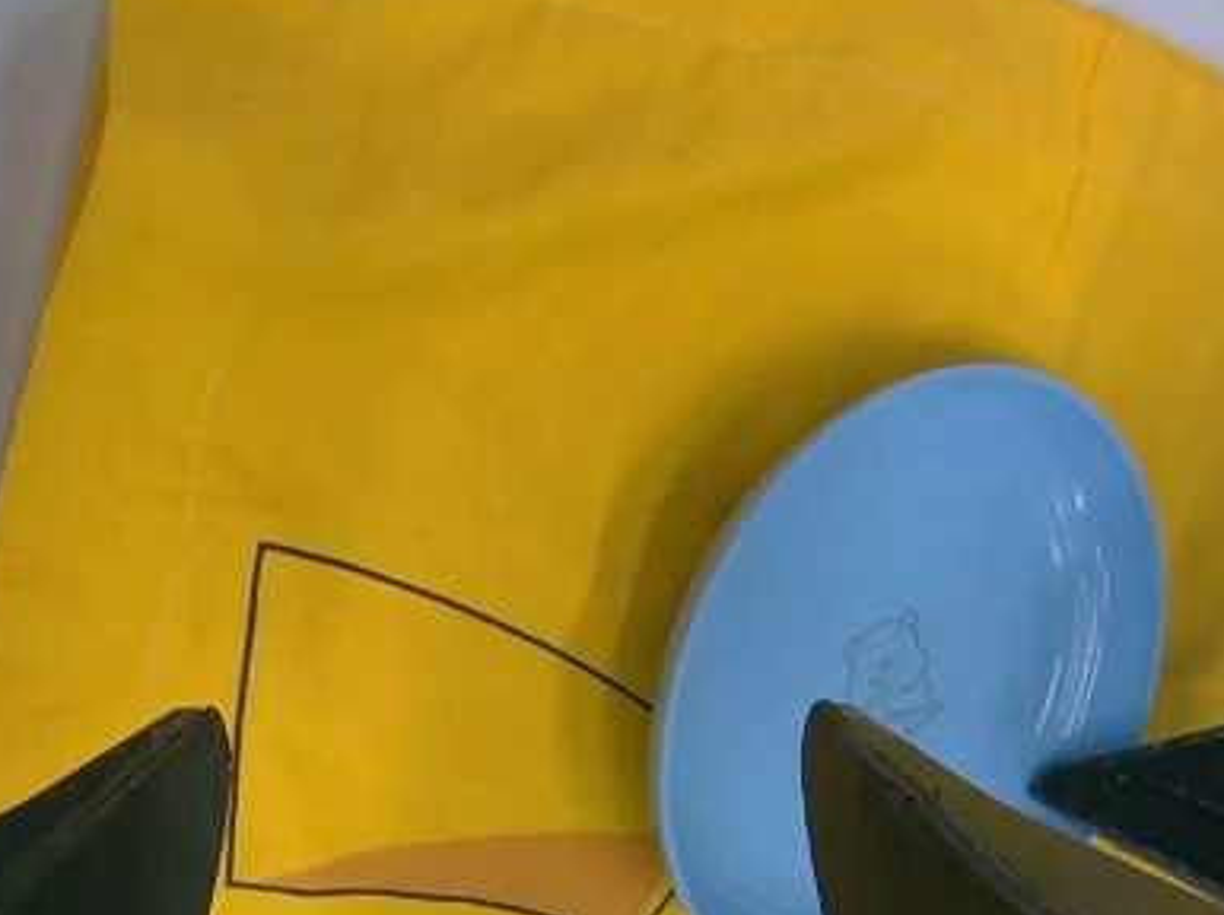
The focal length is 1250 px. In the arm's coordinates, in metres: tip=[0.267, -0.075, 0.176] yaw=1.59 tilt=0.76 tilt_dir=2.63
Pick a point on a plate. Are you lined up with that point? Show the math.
Plate: pixel (917, 649)
Spot straight below the gripper: (216, 509)
Error right in the image ≈ 0.212 m
Error up in the image ≈ -0.060 m
Image right, in the arm's axes = (cos(yaw), sin(yaw)) = (cos(1.59), sin(1.59)) = (-0.019, 1.000)
Image up, in the arm's axes = (-sin(yaw), cos(yaw)) = (-1.000, -0.019)
Move = error right * image right + error up * image up = 0.212 * (-0.019, 1.000) + (-0.060) * (-1.000, -0.019) = (0.056, 0.213) m
New position = tip + move = (0.267, -0.075) + (0.056, 0.213) = (0.323, 0.138) m
Distance to move = sqrt(0.056^2 + 0.213^2) = 0.220 m
Lined up (within 0.02 m)? 0.220 >= 0.02, so no
